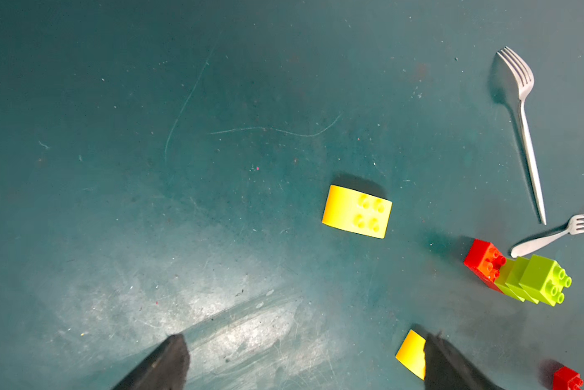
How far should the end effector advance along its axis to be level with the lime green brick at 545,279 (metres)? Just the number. 0.131
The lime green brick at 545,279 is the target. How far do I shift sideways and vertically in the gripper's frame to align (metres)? right by 0.217, then down by 0.090
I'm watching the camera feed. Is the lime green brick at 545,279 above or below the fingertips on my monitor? above
